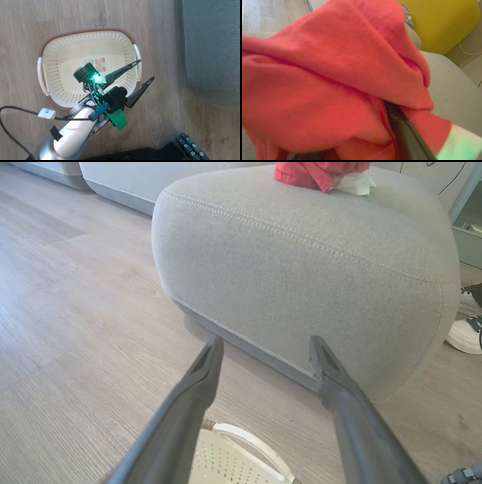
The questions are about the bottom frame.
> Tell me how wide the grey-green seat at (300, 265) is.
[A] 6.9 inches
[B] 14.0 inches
B
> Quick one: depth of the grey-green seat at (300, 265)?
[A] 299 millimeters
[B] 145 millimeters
A
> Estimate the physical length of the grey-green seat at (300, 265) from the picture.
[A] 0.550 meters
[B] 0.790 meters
A
